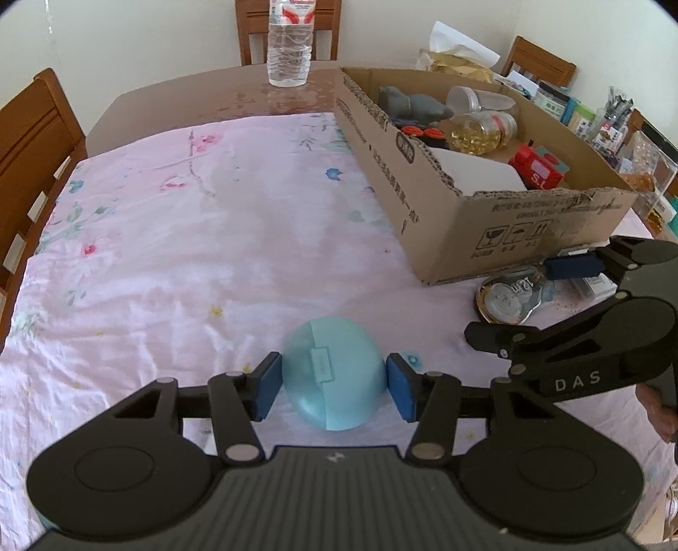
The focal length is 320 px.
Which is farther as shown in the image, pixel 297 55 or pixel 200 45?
pixel 200 45

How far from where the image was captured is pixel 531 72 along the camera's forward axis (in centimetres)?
100.4

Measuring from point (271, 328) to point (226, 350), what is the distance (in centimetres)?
2.8

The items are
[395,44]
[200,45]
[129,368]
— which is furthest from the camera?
[395,44]

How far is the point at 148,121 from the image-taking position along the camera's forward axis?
1.104ft

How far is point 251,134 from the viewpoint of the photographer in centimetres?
29.7

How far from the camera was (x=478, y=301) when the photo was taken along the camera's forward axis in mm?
190

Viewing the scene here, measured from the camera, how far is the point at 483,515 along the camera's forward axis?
0.041m

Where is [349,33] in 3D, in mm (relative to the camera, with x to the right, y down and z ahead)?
(58, -1004, 966)

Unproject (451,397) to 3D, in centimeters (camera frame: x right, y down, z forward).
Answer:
(3.4, 3.3, 8.4)

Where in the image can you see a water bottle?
(290, 43)

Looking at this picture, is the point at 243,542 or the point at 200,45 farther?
the point at 200,45

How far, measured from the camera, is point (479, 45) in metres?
0.388

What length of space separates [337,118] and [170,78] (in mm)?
1051

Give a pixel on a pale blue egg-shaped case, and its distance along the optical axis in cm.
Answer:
[335, 373], 13.4 cm

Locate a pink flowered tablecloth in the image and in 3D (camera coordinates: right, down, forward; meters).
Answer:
[170, 237], at (-0.121, -0.034, 0.207)

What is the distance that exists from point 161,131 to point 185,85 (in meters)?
0.191

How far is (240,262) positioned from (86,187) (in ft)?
0.730

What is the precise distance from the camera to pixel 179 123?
32.8cm

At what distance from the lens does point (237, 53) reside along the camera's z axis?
91.1cm
